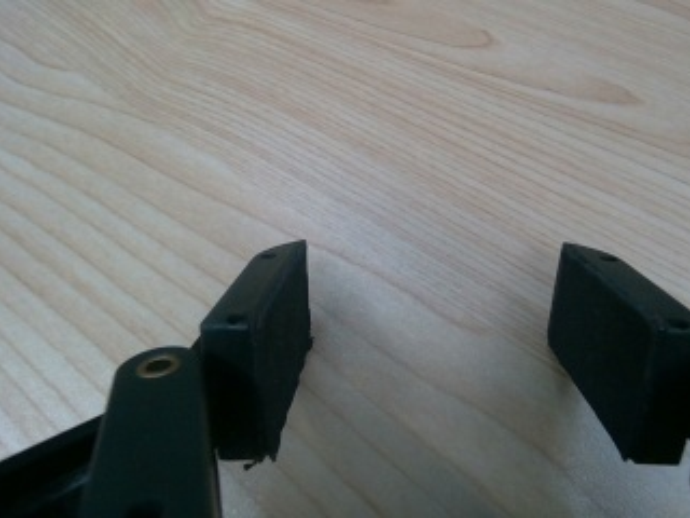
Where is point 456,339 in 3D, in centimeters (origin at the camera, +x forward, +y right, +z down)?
(10.5, 2.6, 1.9)

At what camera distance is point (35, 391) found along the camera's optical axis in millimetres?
108

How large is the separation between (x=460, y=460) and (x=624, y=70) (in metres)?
0.134

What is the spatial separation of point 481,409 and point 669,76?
0.415 feet

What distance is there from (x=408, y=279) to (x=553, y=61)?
0.095 m

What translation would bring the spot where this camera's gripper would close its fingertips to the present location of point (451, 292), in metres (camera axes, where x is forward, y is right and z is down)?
(0.000, 0.007, 0.002)

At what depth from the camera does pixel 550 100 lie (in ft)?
0.461

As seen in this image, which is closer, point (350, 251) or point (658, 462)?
point (658, 462)

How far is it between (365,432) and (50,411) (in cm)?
6.8

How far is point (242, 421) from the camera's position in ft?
0.229

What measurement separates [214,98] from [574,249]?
0.117 meters

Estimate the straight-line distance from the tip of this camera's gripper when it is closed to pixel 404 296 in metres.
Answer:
0.005

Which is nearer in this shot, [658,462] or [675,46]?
[658,462]

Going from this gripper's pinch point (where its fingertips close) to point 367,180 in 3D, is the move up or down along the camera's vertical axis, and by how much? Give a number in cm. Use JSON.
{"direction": "up", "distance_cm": 2.8}

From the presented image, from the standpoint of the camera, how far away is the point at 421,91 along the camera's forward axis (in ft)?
0.479

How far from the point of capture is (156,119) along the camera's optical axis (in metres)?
0.147

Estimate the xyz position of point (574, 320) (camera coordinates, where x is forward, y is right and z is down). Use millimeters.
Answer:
(81, 41, 11)

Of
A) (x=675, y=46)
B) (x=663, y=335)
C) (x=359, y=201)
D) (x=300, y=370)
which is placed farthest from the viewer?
(x=675, y=46)

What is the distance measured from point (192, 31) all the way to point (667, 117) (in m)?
0.159

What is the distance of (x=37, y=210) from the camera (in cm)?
13.3

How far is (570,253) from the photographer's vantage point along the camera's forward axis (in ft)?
0.274

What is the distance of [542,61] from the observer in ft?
0.490

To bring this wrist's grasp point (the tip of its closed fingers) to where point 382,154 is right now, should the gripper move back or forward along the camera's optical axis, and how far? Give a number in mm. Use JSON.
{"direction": "forward", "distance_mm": 23}

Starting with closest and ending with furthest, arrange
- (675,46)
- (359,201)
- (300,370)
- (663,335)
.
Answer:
(663,335) → (300,370) → (359,201) → (675,46)

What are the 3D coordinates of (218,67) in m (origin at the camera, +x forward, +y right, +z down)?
(0.158, -0.041, -0.063)

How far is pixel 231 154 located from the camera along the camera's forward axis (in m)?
0.138

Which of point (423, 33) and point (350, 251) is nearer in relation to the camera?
point (350, 251)
